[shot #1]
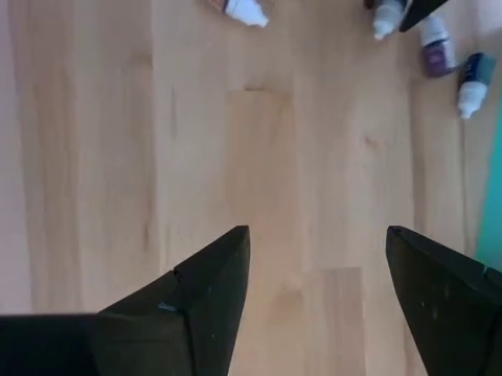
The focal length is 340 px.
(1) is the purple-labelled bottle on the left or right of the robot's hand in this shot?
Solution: Right
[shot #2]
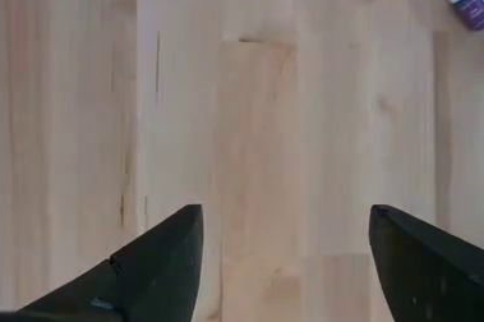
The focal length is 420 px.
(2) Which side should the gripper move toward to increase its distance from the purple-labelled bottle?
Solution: Left
